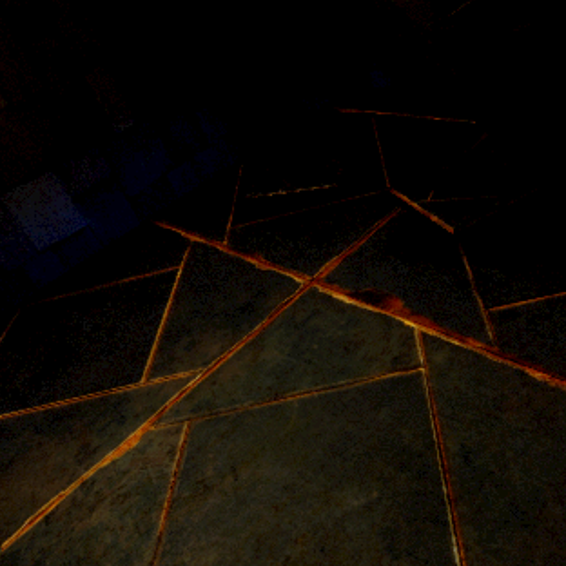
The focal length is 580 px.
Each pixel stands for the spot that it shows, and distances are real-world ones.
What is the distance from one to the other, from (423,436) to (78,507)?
2064 millimetres

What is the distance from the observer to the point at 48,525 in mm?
3595

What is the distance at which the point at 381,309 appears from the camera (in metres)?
4.03

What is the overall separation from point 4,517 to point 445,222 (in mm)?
3497

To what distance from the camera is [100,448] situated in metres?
3.94

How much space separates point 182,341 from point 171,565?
1795mm

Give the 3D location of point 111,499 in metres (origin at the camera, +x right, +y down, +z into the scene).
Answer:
(-0.95, 1.26, 3.56)

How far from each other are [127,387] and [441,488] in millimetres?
2437

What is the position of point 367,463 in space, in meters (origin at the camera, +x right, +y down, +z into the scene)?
(0.48, 0.98, 3.08)

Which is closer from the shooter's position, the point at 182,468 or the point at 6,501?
the point at 182,468

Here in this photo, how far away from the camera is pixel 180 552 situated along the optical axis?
3.10m

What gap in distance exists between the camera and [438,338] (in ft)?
11.8

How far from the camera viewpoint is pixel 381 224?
4.89m

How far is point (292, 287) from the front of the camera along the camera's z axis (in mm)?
4605

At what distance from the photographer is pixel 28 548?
11.5ft

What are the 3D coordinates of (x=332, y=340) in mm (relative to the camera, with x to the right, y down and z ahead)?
(372, 393, 3956)

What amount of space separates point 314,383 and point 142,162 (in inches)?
143

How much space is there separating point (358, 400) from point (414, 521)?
0.88m

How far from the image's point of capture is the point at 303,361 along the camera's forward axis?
12.8 ft
